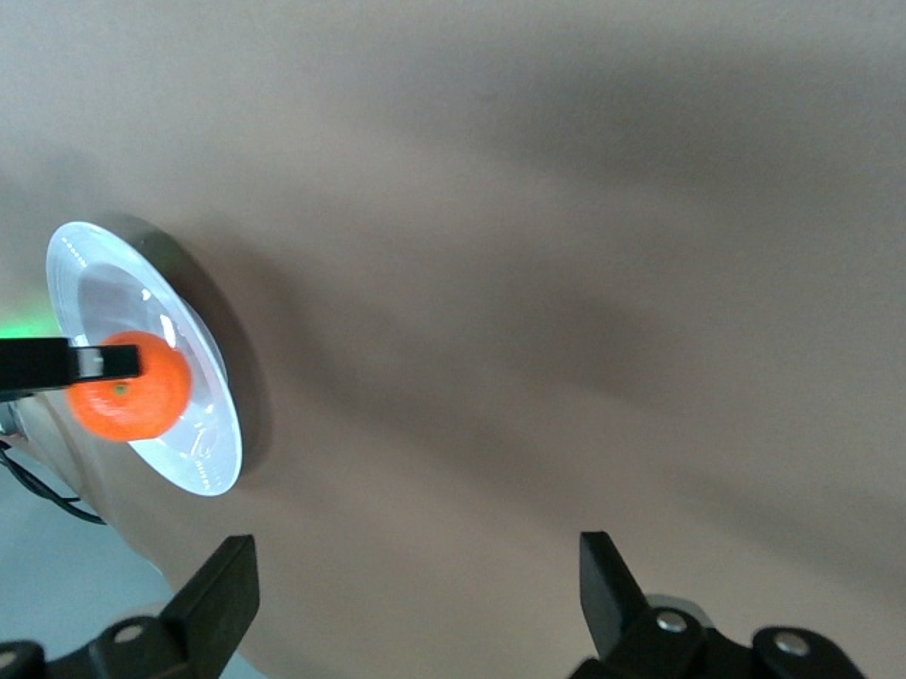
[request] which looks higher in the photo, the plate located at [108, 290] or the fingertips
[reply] the plate located at [108, 290]
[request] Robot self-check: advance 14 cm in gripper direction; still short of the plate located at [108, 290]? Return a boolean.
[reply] true
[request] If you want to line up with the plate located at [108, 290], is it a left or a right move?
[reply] left
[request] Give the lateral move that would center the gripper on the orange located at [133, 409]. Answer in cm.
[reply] 19.9 cm to the left
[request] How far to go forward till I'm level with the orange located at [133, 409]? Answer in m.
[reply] 0.195 m
